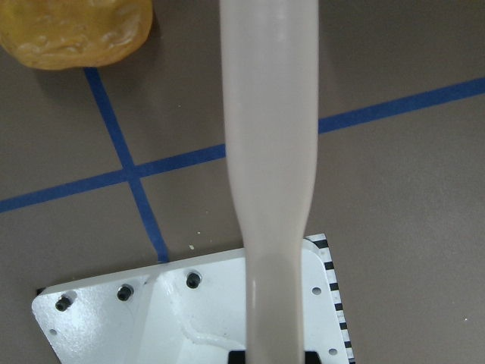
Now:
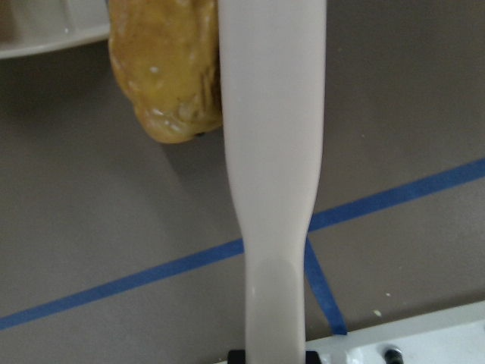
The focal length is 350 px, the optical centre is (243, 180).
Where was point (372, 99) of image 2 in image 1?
[186, 79]
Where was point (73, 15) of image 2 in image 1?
out of view
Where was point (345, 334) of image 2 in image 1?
[166, 262]
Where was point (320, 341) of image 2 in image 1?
[147, 268]
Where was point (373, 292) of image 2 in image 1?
[188, 230]
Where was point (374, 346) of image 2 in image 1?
[182, 270]
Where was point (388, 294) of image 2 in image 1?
[199, 233]
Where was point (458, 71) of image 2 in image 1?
hidden
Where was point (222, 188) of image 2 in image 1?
[76, 133]
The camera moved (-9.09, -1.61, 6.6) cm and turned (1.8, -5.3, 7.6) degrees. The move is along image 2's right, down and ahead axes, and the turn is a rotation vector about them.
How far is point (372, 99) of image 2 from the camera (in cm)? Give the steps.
In image 1: (186, 79)
Lens distortion: small
With the camera's turn undone = (186, 79) rotated by (-1.8, 5.3, -7.6) degrees = (207, 98)
Shift in x = 207 - 372 = -165 px
Pixels from centre = 207 - 243 = -36 px
Depth = (focal length * move right - pixels from centre * move ahead) / shift = (350 * (-9.09) - (-36) * 6.6) / (-165) = (-3181.5 - (-237.6)) / (-165) = -2943.9 / (-165) = 17.8 cm
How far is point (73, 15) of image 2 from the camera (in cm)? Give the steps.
In image 1: out of view, so can't triangulate
Estimated depth ~ 18.7 cm
